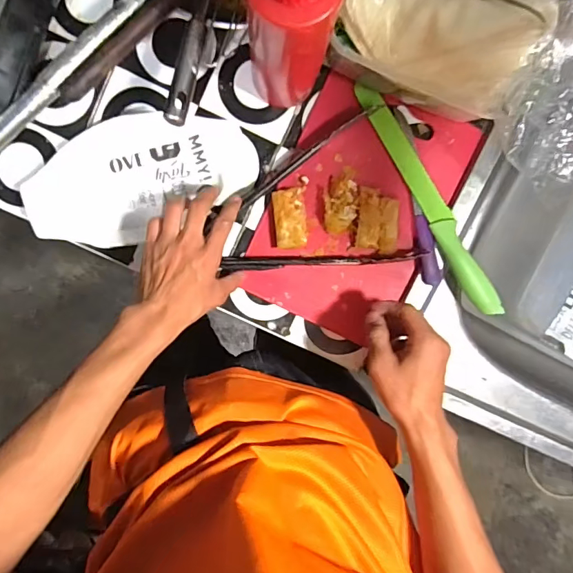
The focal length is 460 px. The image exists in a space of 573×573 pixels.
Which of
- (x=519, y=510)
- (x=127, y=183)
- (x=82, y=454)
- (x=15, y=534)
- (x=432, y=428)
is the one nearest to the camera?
(x=15, y=534)

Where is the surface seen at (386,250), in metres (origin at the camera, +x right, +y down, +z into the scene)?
(0.111, -0.040, 0.515)

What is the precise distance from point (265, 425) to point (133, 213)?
275 millimetres

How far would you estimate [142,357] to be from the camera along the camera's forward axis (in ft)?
1.313

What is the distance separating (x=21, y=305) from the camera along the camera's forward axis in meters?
1.244

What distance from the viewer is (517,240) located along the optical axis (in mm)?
548

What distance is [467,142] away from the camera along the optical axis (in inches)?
20.17

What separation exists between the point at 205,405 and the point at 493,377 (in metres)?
0.347

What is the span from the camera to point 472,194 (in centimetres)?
51.1

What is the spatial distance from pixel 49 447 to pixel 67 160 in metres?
0.303

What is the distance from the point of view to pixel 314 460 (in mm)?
380

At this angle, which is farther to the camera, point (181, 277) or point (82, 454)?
point (181, 277)

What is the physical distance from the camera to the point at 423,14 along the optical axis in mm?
402

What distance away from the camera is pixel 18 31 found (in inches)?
16.90

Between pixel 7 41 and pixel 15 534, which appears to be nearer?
pixel 15 534

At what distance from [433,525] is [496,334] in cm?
35.7

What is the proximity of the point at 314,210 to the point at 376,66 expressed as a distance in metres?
0.154

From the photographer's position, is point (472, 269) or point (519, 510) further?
point (519, 510)

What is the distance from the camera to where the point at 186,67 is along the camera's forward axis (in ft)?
1.356

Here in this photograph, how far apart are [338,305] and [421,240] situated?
0.385 ft

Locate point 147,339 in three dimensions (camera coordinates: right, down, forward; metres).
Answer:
(-0.126, 0.048, 0.404)

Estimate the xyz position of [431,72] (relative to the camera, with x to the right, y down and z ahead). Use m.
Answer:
(0.133, -0.197, 0.423)

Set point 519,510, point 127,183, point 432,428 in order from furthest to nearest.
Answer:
point 519,510 > point 127,183 > point 432,428
